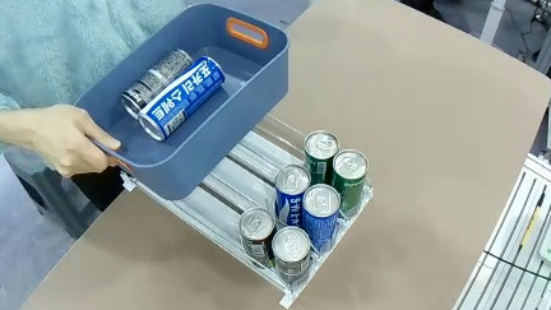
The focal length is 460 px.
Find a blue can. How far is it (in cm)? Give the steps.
Location: (188, 93)
Edges: (146, 131), (217, 65)
Size in the image = √((217 − 146)² + (131 − 65)²) = 97 px
Real size ≈ 13.8 cm
Distance = focal length × real size / size in the image = 460 × 13.8 / 97 = 65.4 cm
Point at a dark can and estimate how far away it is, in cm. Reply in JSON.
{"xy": [292, 183], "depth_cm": 64.2}
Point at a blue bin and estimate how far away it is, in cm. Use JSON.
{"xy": [250, 49], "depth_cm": 68.0}
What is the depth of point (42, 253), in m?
1.737
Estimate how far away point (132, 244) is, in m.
0.765
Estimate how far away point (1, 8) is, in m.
0.540
